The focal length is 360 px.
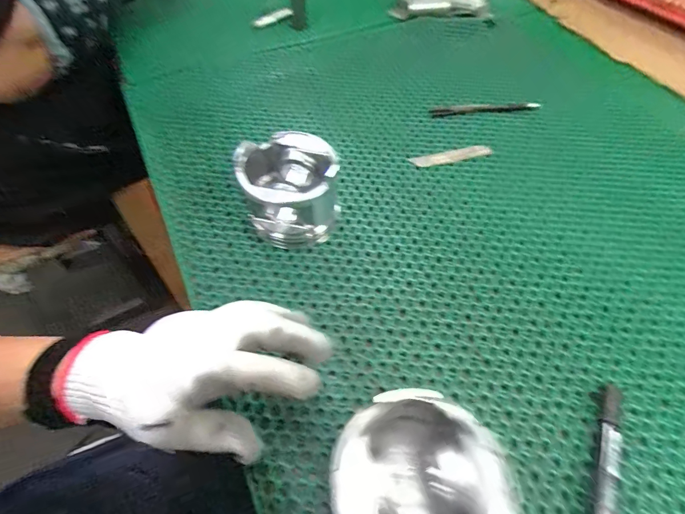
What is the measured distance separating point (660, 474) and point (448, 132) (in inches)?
15.67

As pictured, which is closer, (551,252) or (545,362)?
(545,362)

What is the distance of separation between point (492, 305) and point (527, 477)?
0.452 feet

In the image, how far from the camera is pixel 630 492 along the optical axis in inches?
10.13

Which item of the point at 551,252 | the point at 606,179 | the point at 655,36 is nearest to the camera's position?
the point at 551,252

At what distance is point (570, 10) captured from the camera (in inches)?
26.56

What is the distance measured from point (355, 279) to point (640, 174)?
0.382 metres

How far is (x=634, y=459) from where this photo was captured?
26.9 centimetres

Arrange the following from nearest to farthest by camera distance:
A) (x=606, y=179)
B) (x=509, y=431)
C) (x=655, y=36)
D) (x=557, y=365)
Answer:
1. (x=509, y=431)
2. (x=557, y=365)
3. (x=606, y=179)
4. (x=655, y=36)

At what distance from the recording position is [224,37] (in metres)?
0.823

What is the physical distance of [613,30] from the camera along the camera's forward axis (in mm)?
654

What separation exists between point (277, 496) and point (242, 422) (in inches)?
2.93

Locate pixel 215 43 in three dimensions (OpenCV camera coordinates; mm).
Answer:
(-305, -512, 857)

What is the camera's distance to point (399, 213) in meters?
0.397

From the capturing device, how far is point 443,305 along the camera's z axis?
33.7 centimetres

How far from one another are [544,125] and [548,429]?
390mm

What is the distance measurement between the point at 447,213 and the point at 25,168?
2.359 ft

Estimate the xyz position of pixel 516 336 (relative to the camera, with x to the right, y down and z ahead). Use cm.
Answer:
(15.6, 7.1, 32.1)

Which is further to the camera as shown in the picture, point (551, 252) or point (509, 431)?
point (551, 252)

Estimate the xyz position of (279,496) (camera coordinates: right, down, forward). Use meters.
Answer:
(-0.045, 0.171, 0.256)

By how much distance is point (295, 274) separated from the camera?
35.4cm

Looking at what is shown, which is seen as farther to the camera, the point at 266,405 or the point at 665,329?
the point at 665,329

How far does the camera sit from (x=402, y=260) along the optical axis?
36.3 cm
